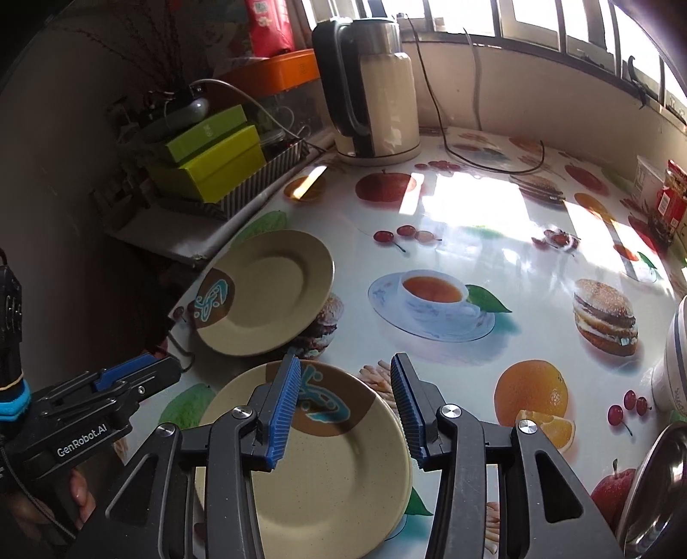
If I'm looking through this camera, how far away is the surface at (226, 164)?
36.6 cm

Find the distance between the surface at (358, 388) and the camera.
15.7 cm

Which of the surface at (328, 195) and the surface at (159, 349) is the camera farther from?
the surface at (328, 195)

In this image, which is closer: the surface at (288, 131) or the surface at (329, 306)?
the surface at (329, 306)

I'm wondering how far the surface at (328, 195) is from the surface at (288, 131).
24.8 cm

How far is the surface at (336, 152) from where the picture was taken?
44.0 cm

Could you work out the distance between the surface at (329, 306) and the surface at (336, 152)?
34.4 cm

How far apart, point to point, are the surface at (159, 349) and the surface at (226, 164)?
30.1 cm

